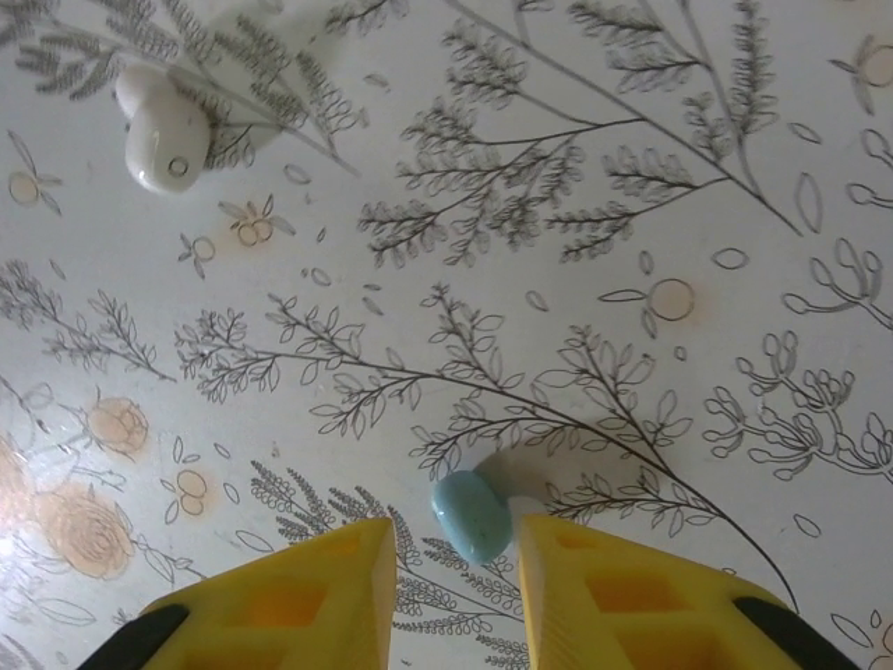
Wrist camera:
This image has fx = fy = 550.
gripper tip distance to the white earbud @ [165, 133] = 0.10 metres
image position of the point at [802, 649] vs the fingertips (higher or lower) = lower
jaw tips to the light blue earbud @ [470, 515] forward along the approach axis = 0.02 metres
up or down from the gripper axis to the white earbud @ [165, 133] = up
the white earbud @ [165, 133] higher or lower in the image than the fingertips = higher
